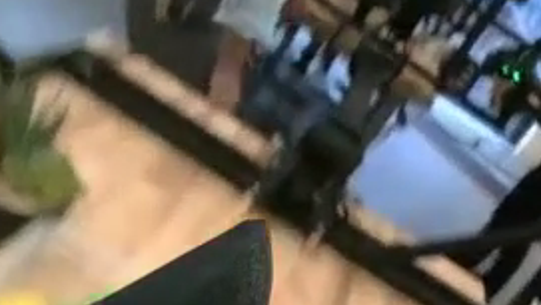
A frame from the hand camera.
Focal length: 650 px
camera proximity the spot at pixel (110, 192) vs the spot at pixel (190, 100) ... the spot at pixel (110, 192)
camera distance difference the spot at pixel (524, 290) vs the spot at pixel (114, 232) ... 17 centimeters
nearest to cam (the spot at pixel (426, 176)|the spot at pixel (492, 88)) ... the spot at pixel (492, 88)
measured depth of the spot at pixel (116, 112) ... 94 centimeters
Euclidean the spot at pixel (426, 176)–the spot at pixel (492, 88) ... 158 centimeters
